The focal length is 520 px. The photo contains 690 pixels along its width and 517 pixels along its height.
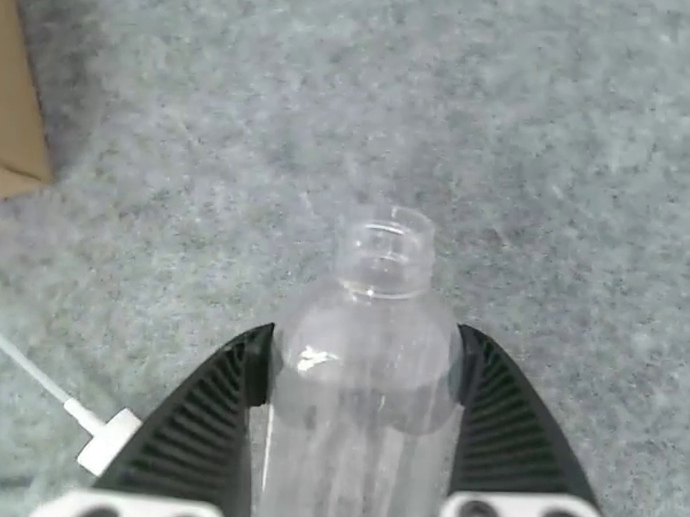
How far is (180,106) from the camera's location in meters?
0.218

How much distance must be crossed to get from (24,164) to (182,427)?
0.487 feet

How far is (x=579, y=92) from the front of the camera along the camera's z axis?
217 mm

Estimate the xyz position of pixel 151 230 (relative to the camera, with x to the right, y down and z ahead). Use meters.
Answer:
(-0.079, -0.011, 0.214)

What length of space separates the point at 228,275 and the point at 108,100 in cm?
8.8

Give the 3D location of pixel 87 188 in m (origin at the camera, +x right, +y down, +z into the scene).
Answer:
(-0.105, -0.029, 0.216)

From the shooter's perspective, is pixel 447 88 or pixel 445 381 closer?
pixel 445 381

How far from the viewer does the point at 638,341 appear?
20.8cm

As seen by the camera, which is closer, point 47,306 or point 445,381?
point 445,381

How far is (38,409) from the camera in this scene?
0.209 m

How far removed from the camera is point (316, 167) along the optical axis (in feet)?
0.705

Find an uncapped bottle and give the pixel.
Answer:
(375,286)

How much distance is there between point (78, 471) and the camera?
206 millimetres

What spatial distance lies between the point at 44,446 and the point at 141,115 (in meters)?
0.138

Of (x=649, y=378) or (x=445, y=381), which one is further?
(x=649, y=378)

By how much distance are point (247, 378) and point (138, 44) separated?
6.67 inches

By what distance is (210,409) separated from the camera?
3.96 inches

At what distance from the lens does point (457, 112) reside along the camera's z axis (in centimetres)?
21.6
